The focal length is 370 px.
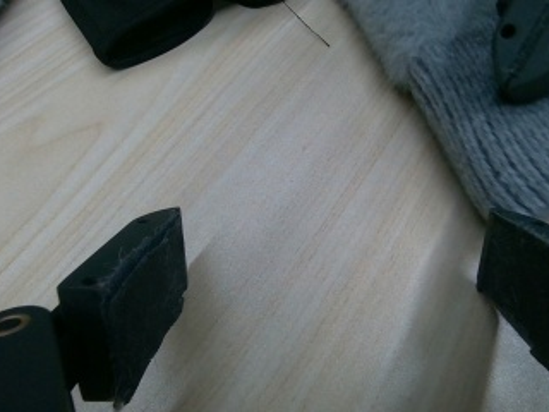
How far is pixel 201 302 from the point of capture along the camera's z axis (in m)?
0.10

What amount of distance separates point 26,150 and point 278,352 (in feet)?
0.35

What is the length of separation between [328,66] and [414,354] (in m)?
0.10

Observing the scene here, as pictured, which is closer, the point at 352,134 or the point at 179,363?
the point at 179,363

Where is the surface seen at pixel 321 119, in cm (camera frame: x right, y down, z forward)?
(1.7, -3.0, 13.0)

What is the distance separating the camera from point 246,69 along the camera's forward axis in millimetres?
143

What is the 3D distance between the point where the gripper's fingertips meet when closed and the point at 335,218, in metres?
0.004

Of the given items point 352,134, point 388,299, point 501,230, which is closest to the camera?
point 501,230

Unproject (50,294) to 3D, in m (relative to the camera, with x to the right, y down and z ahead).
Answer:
(-0.062, 0.024, 0.107)

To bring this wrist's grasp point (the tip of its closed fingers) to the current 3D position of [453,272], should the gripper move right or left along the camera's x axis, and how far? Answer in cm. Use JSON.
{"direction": "right", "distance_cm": 3.4}

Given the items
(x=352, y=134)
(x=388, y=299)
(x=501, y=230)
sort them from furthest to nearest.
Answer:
(x=352, y=134) → (x=388, y=299) → (x=501, y=230)

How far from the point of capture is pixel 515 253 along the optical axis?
76mm

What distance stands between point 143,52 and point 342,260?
10.9cm

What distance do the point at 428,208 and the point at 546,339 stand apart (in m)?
0.05

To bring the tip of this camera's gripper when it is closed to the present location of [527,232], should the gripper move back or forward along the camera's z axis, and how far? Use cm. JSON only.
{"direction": "back", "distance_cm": 4.1}

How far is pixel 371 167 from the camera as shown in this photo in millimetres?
120

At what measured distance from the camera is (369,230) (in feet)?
0.36

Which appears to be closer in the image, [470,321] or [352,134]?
[470,321]

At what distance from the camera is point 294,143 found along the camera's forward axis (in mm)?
126

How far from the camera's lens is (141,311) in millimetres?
70

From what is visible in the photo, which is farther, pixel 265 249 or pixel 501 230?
pixel 265 249

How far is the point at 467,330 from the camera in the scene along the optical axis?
3.76 inches

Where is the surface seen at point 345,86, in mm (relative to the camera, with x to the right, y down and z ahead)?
(27, -44, 137)

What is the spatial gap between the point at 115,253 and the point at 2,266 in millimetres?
65

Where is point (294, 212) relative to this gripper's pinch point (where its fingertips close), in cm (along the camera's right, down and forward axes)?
(-1.1, -0.6, 0.2)

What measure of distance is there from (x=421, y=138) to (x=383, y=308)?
0.06 meters

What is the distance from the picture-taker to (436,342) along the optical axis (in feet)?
0.31
